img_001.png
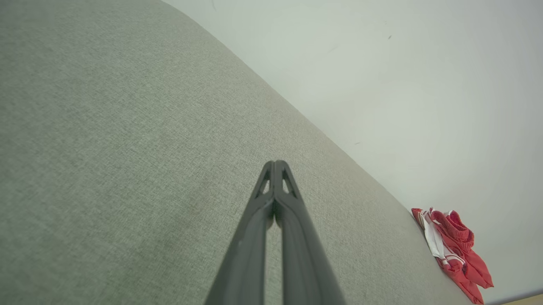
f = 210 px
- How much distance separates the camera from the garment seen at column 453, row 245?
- Roughly 42 cm from the viewpoint.
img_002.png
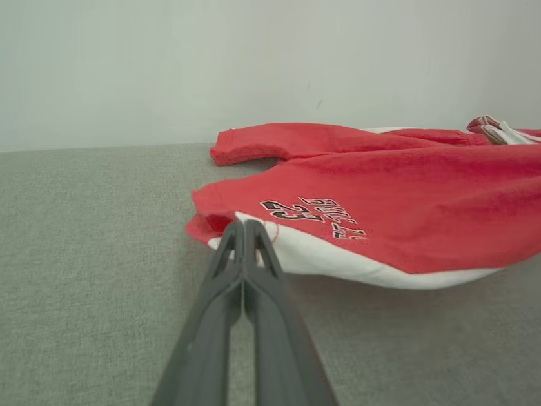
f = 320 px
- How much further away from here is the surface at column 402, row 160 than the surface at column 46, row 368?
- Approximately 13 cm.
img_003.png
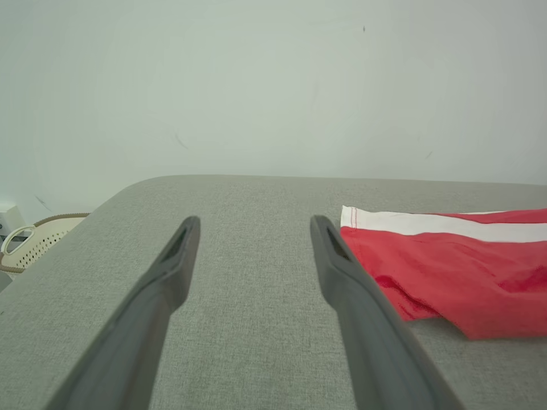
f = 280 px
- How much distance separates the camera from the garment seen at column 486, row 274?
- It's 23 cm away.
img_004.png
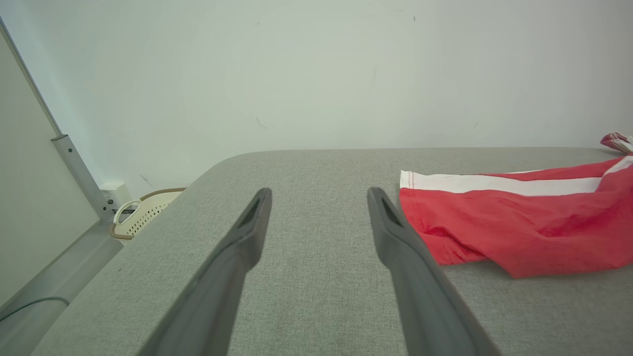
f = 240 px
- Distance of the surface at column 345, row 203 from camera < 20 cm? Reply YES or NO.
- NO.
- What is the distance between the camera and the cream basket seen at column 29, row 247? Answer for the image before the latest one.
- Looks like 66 cm.
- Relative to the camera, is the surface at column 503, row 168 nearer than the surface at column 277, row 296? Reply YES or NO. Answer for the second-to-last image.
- NO.
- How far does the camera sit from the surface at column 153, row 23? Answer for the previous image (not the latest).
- 51 cm from the camera.
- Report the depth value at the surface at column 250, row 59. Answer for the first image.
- The camera is 55 cm from the surface at column 250, row 59.
